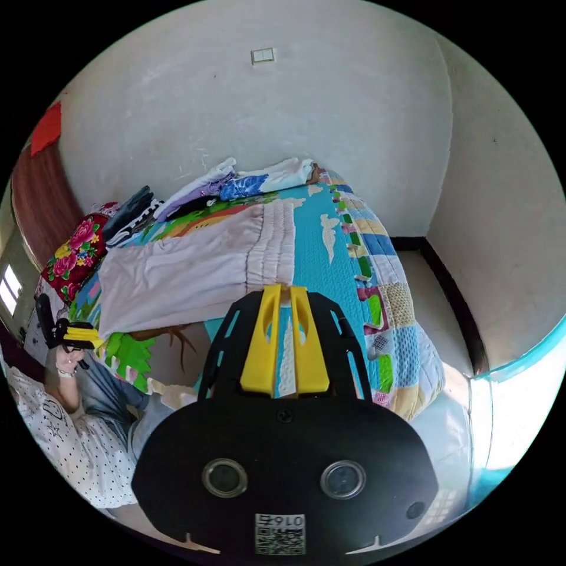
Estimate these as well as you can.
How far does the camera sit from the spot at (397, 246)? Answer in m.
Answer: About 1.187m from the camera.
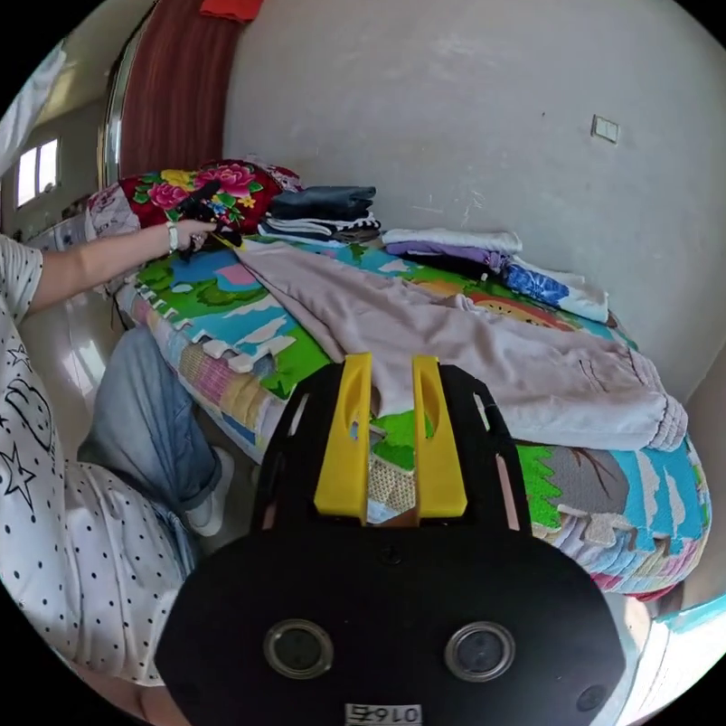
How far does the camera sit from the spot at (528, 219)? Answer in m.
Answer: About 0.774m from the camera.
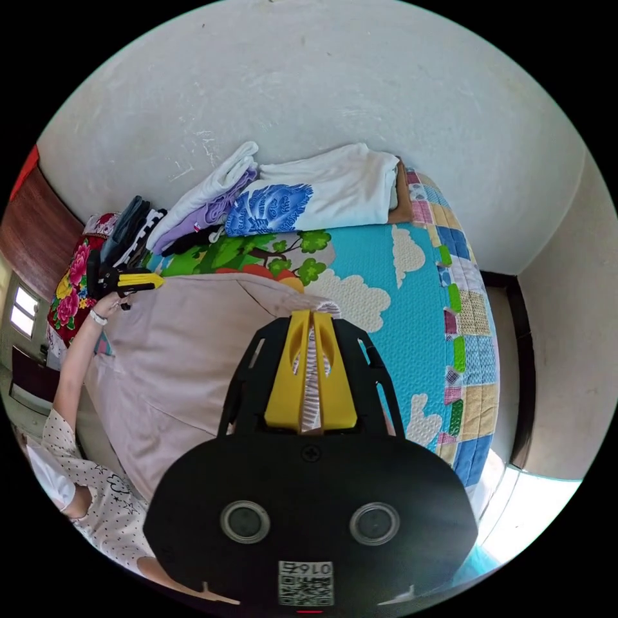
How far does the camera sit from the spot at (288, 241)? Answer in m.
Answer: About 0.360m from the camera.
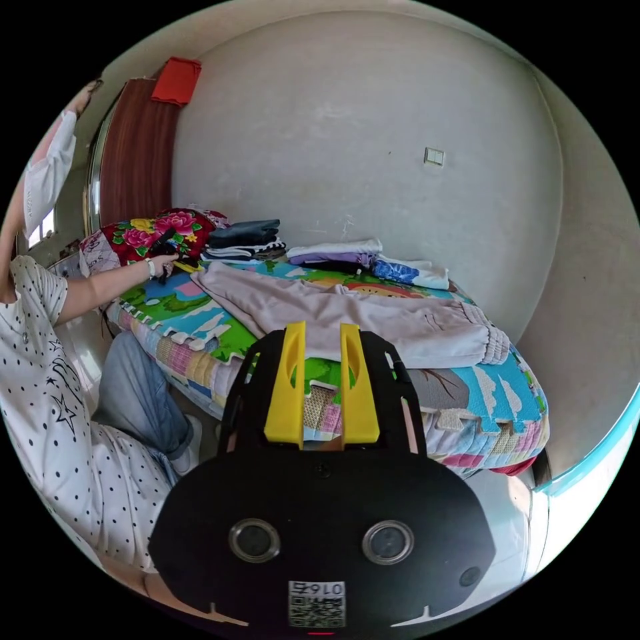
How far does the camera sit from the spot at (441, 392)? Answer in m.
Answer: About 0.265m from the camera.
